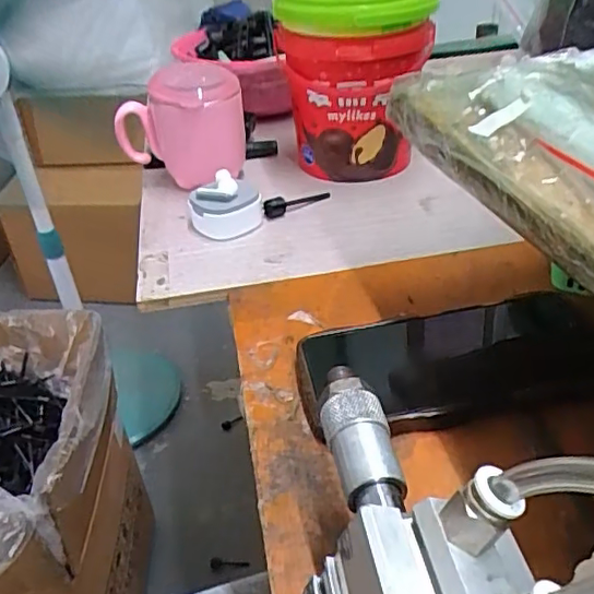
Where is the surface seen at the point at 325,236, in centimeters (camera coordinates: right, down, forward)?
(2.2, -4.7, 48.2)

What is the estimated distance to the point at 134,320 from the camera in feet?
5.433

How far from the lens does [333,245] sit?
471 mm

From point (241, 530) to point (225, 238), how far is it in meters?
0.779

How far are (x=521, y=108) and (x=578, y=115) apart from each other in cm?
3.0

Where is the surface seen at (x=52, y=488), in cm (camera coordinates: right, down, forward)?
(-25.1, 19.7, 63.7)

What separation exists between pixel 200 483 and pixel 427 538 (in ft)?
3.504

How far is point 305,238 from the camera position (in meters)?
0.484

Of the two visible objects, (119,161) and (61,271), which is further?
(119,161)

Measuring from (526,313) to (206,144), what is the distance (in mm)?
296

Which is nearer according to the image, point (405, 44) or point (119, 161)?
point (405, 44)

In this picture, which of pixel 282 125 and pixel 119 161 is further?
pixel 119 161

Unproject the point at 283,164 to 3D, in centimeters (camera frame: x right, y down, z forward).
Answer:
(-1.3, -12.8, 59.7)

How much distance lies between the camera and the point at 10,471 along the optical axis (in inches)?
31.47

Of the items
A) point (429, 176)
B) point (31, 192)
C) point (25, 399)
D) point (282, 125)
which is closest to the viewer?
point (429, 176)

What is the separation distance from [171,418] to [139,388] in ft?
0.305

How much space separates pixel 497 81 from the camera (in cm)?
28.8

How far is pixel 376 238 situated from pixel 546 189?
25.5 centimetres

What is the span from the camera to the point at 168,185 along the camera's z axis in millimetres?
572

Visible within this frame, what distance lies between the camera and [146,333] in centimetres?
164.8

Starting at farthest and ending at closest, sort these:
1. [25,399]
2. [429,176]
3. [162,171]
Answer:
[25,399] → [162,171] → [429,176]

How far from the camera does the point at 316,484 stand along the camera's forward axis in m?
0.293

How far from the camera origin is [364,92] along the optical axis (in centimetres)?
50.0
